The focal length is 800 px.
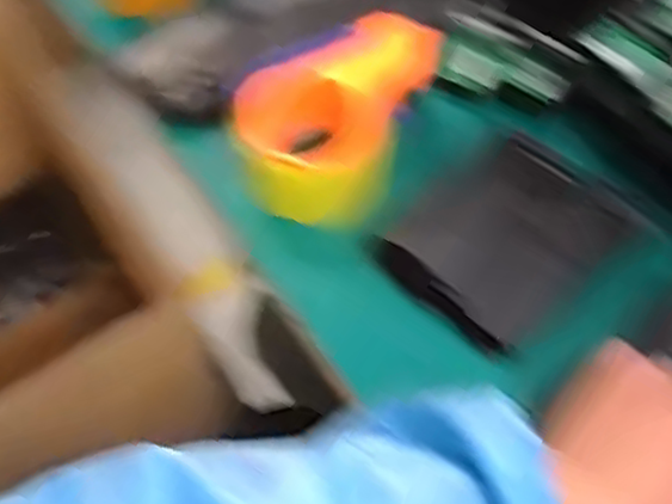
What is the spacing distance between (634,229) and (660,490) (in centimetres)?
18.5

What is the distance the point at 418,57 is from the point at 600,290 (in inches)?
8.14

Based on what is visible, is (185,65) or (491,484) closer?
(491,484)

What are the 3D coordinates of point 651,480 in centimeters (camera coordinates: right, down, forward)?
(16.6, 12.0, 42.9)

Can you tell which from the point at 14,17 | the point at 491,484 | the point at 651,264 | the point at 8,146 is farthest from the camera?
the point at 8,146

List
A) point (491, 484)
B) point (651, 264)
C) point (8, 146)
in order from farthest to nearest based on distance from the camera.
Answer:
point (8, 146), point (651, 264), point (491, 484)

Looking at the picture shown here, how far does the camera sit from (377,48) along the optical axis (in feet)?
1.863

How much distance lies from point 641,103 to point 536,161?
0.268ft

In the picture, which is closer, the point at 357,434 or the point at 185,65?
the point at 357,434

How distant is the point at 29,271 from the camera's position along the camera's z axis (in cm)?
82.9

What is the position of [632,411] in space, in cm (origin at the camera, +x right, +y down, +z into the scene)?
(16.3, 8.8, 44.6)

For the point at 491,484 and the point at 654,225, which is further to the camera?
the point at 654,225

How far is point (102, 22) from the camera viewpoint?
26.85 inches

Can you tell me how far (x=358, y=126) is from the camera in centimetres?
56.2

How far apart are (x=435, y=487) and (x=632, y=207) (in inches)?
9.78

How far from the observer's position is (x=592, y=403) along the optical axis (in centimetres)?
46.0

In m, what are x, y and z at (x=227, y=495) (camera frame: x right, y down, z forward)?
(-0.052, 0.117, 0.398)

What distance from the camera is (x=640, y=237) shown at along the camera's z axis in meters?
0.537

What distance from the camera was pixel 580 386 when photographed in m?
0.475

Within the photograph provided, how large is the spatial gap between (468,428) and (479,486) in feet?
0.101

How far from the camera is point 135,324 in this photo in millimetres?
540

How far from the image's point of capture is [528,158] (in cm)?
57.8

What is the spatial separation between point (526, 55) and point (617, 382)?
0.289 metres
